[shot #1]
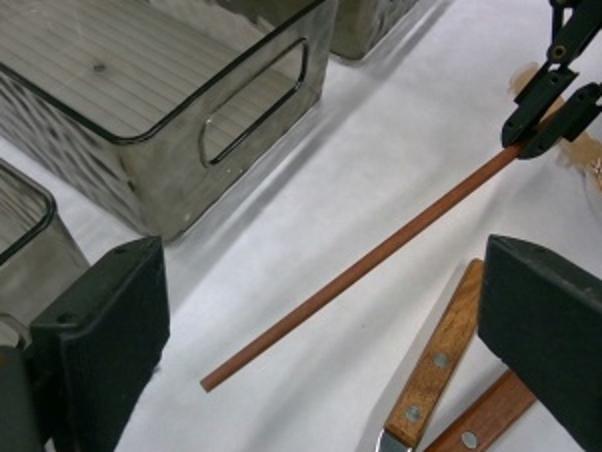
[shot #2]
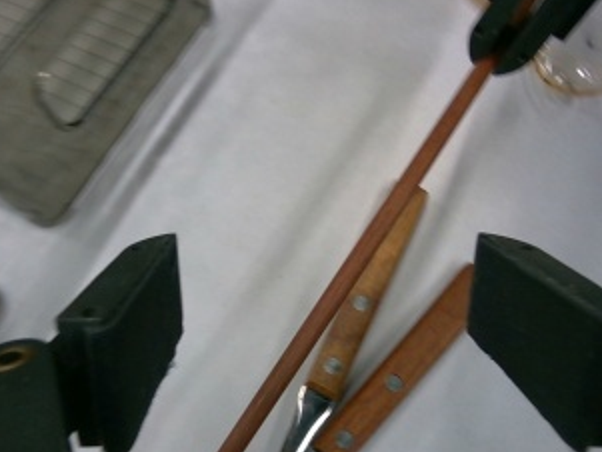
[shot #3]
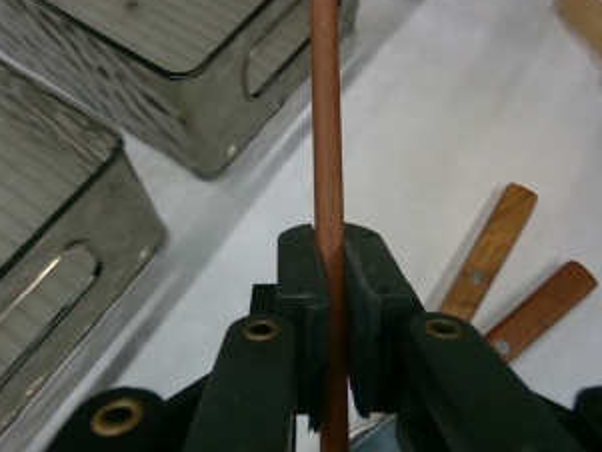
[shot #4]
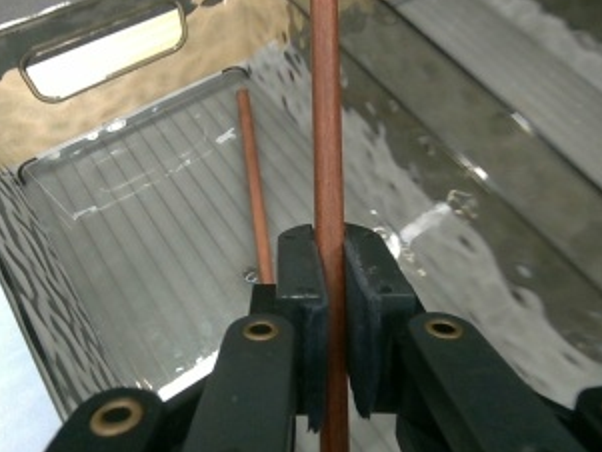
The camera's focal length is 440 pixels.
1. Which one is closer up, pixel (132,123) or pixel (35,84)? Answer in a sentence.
It's pixel (35,84).
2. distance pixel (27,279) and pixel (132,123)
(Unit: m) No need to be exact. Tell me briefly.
Roughly 0.13 m in a straight line.
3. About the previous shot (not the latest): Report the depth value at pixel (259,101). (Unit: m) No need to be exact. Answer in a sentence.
It's roughly 0.22 m from the lens.
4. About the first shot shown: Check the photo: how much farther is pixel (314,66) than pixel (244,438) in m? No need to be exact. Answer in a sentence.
That's about 0.08 m.
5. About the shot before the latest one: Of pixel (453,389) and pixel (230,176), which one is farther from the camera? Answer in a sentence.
I'd go with pixel (230,176).
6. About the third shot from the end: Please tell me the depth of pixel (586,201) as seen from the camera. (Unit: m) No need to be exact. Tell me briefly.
0.20 m.
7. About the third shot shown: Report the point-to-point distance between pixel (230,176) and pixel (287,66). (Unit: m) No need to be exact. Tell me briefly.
Looks like 0.06 m.
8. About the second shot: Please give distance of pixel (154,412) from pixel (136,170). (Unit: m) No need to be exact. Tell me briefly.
roughly 0.11 m
